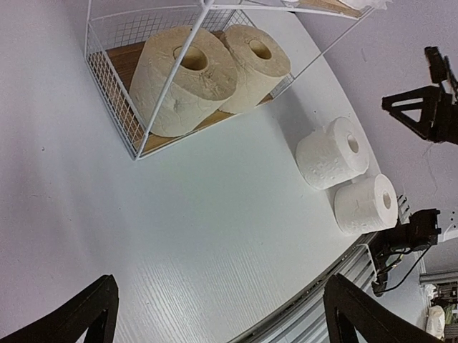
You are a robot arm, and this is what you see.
What's the fingertip-to-target distance if the target is the white rolls seen at (333, 151)? Report lengths in meters. 0.348
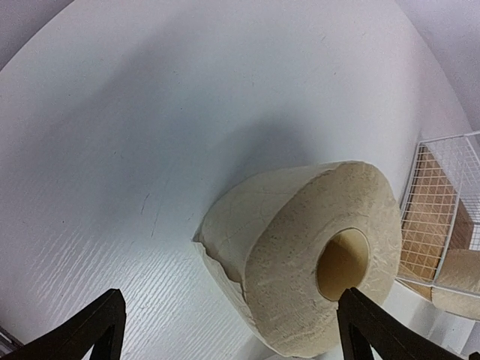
What's the fingertip-to-target distance if the target is the roll seen at (315, 262)? Report lengths in meters. 0.047
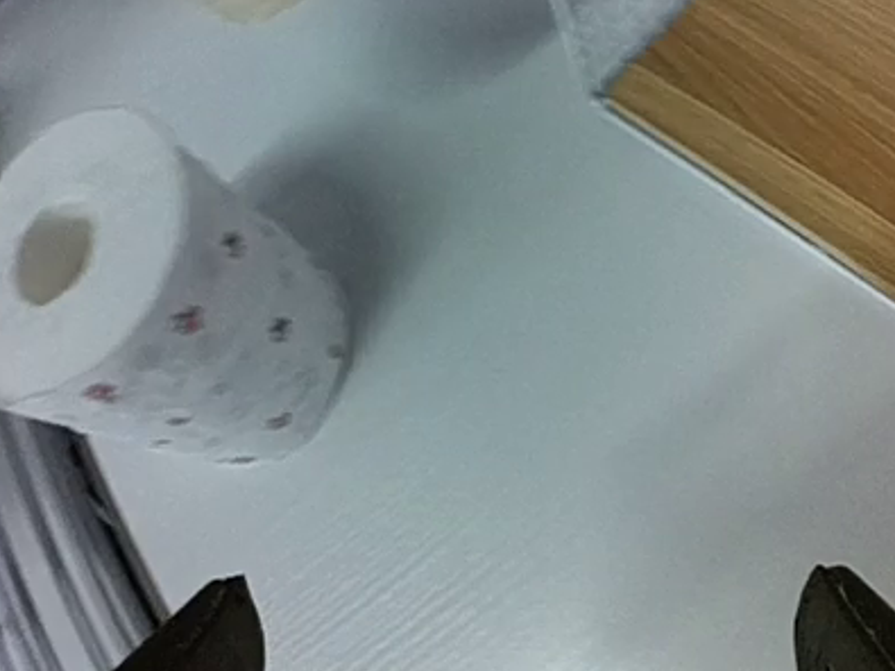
What's the fingertip-to-target distance if the target is the bottom board seen at (841, 69)? Report lengths in meters. 0.257
